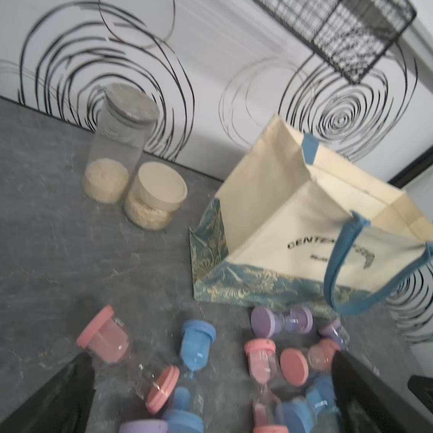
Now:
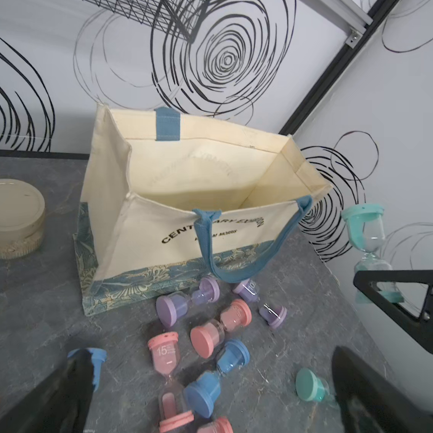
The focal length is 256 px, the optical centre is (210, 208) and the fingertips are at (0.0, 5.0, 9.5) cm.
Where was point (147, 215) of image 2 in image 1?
[302, 208]
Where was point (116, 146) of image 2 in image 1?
[283, 149]
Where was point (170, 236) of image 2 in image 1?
[297, 242]
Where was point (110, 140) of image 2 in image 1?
[274, 144]
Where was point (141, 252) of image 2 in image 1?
[268, 249]
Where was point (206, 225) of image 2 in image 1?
[356, 230]
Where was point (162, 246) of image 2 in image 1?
[285, 250]
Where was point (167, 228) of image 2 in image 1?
[301, 232]
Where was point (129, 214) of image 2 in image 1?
[296, 198]
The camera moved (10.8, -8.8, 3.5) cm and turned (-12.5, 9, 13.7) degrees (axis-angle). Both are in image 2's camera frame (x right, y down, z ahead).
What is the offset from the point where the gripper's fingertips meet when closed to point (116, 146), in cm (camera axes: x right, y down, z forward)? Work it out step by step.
Same point in image 1: (283, 149)
Lens distortion: small
Corrected for the turn = (283, 149) rotated by (12.5, -9, -13.7) degrees = (222, 77)
Disparity in x = 222 - 116 = 106 px
Pixels from centre = 222 - 210 = 12 px
Depth = (focal length × move right - pixels from centre × move ahead) / disparity = (256 × 10.8 - 12 × 3.5) / 106 = (2764.8 - 42) / 106 = 2722.8 / 106 = 25.7 cm
Right of the camera ≈ -9.5 cm
Down from the camera ≈ -5.8 cm
From the fingertips = (right, down, depth) - fingertips = (-9.5, -5.8, 25.7) - (0.0, 5.0, 9.5) = (-9.5, -10.8, 16.2) cm
Is that point where the fingertips would close? no
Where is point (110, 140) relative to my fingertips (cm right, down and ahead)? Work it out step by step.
Same point in image 1: (274, 144)
Lens distortion: small
Corrected for the turn = (274, 144) rotated by (12.5, -9, -13.7) degrees = (212, 73)
Disparity in x = 212 - 110 = 102 px
Pixels from centre = 212 - 210 = 2 px
Depth = (focal length × move right - pixels from centre × move ahead) / disparity = (256 × 10.8 - 2 × 3.5) / 102 = (2764.8 - 7) / 102 = 2757.8 / 102 = 27.0 cm
Right of the camera ≈ -10.6 cm
Down from the camera ≈ -6.8 cm
From the fingertips = (right, down, depth) - fingertips = (-10.6, -6.8, 27.0) - (0.0, 5.0, 9.5) = (-10.6, -11.8, 17.5) cm
Is that point where the fingertips would close? no
